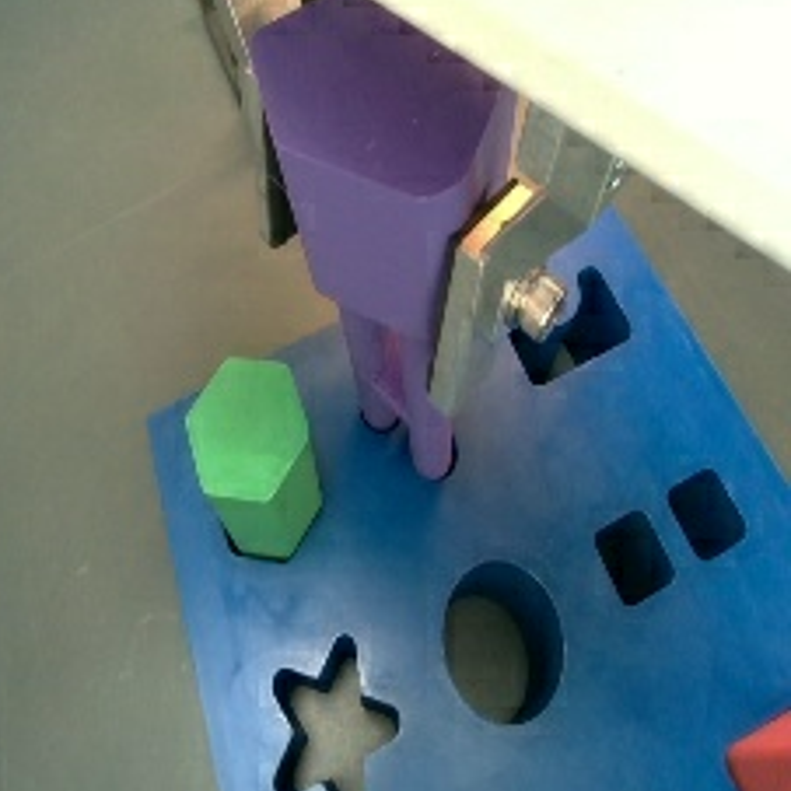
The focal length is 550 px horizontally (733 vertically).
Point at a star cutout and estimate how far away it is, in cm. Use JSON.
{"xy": [334, 722], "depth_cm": 23.8}
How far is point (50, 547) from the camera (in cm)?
27.3
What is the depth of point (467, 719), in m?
0.191
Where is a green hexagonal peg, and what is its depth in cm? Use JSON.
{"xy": [250, 453], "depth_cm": 17.5}
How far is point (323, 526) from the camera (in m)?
0.217
